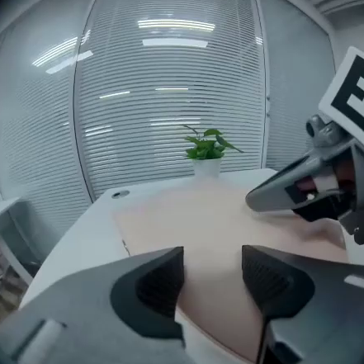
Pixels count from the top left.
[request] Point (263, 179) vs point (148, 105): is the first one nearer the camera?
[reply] Yes
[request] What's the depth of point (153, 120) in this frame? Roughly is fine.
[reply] About 606 mm
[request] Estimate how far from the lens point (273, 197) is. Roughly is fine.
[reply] About 104 mm
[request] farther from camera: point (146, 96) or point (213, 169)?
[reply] Point (146, 96)
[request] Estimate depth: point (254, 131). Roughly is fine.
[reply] About 646 mm
